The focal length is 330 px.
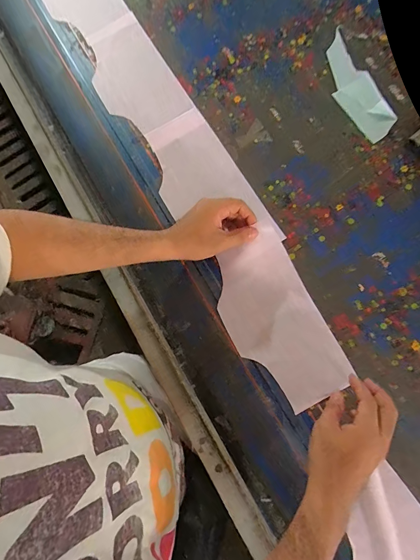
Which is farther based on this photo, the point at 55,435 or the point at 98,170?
the point at 98,170

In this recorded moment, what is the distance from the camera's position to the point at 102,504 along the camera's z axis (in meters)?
0.273

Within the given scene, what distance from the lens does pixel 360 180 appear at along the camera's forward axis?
0.556 m

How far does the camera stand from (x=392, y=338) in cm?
49.7

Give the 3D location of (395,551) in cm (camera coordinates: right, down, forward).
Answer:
(24.8, 36.4, 44.1)

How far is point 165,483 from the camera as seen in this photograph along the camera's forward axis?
1.277 feet

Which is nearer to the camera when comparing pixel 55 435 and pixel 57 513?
pixel 57 513

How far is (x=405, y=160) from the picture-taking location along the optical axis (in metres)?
0.557

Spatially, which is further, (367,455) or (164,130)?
(164,130)

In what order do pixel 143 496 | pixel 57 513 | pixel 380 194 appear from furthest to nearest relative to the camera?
pixel 380 194
pixel 143 496
pixel 57 513

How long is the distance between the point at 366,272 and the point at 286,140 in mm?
264

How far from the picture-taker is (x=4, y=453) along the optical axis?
20.6 cm

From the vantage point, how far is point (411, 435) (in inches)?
18.20

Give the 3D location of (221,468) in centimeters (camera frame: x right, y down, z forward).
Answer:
(1.7, 26.9, 47.0)

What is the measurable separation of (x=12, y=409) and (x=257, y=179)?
0.473 m

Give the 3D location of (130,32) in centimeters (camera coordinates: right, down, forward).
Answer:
(-15.1, -47.2, 62.6)

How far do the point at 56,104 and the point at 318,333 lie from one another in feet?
2.152

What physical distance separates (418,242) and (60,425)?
0.550 meters

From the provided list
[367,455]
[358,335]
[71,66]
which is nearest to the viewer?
[367,455]

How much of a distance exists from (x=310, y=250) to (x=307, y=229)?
3.5 centimetres

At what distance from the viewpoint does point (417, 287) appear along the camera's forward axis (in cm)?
51.2

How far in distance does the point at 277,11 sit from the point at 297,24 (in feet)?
0.161

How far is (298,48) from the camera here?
2.025ft
